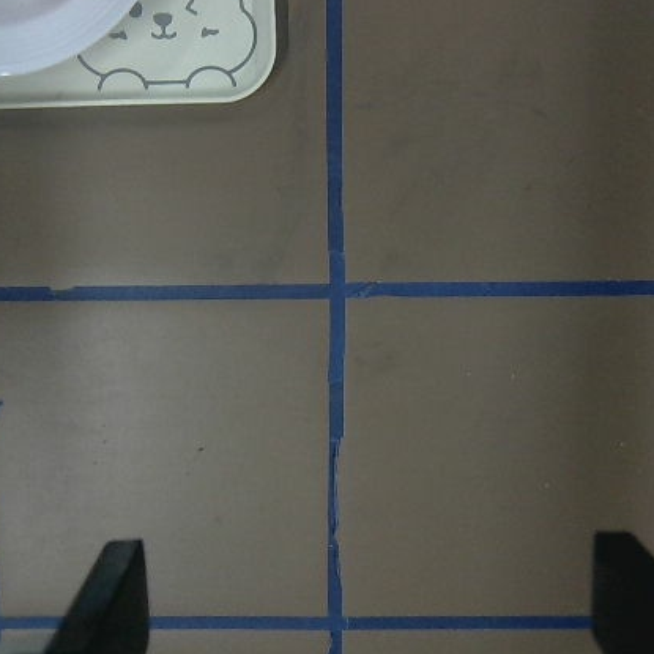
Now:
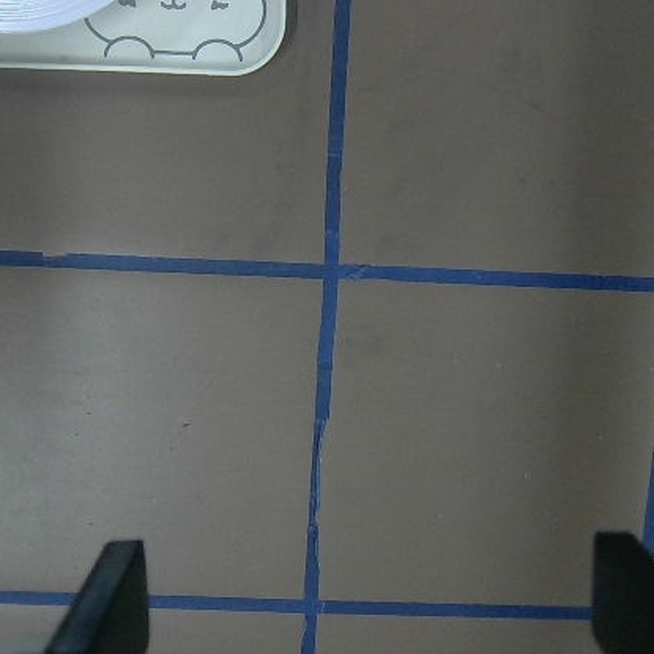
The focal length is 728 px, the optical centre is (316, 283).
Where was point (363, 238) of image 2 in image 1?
[367, 256]
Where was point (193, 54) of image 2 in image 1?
[186, 82]
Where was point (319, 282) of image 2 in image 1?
[325, 302]
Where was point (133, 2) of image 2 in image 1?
[123, 35]
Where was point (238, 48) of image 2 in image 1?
[231, 73]
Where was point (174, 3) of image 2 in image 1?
[164, 33]
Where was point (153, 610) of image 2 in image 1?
[179, 630]
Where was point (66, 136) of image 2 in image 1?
[67, 171]
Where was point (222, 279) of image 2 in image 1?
[229, 304]
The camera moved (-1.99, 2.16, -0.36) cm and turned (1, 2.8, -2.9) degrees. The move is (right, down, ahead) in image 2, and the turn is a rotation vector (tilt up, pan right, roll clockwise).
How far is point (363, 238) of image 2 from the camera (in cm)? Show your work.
In image 1: (367, 256)
Lens distortion: small
With the camera's turn undone = (367, 256) rotated by (-1, -2.8, 2.9) degrees = (332, 270)
Disparity in y = 270 - 238 = 32 px
Pixels from centre = 270 - 283 = -13 px
Depth = (focal length * move down - pixels from centre * move ahead) / disparity = (728 * 2.16 - (-13) * (-0.36)) / 32 = (1572.48 - 4.68) / 32 = 1567.8 / 32 = 49.0 cm
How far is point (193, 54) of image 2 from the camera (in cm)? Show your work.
In image 1: (186, 82)
Lens distortion: small
With the camera's turn undone = (186, 82) rotated by (-1, -2.8, 2.9) degrees = (160, 87)
Disparity in x = 160 - 193 = -33 px
Pixels from centre = 160 - 316 = -156 px
Depth = (focal length * move right - pixels from centre * move ahead) / disparity = (728 * (-1.99) - (-156) * (-0.36)) / (-33) = (-1448.72 - 56.16) / (-33) = -1504.88 / (-33) = 45.6 cm
